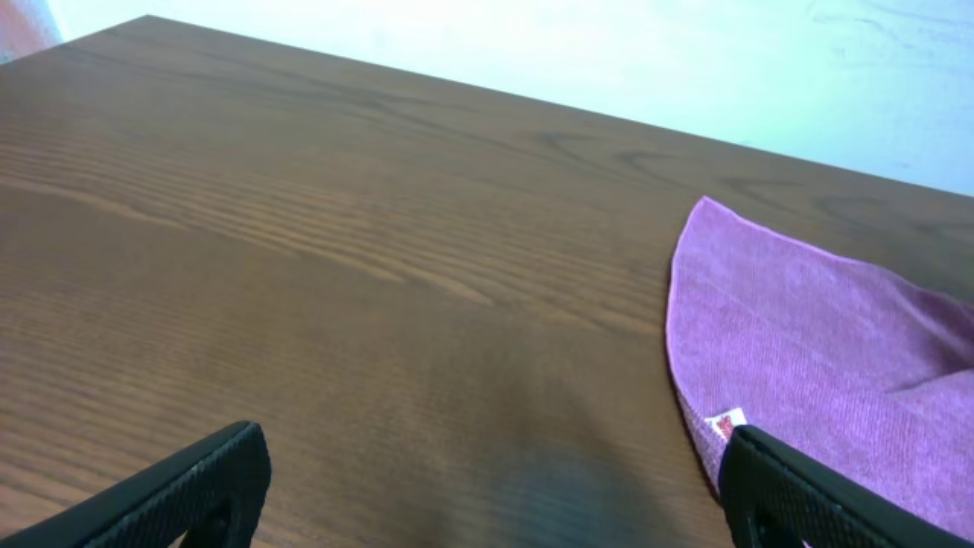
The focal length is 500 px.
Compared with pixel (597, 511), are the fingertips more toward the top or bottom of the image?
top
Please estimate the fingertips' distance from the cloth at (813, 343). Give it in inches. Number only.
13.3
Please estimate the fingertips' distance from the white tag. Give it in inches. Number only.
9.2
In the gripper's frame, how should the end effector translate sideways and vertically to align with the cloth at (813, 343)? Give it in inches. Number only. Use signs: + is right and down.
[8.9, 4.8]
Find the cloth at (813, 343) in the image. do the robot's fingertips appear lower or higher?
lower
